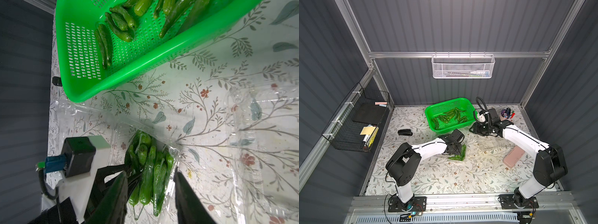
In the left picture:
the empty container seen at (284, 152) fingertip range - 0.180 m
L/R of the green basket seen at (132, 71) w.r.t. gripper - left
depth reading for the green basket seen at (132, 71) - 0.175 m
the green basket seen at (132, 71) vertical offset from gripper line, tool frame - 0.047 m up
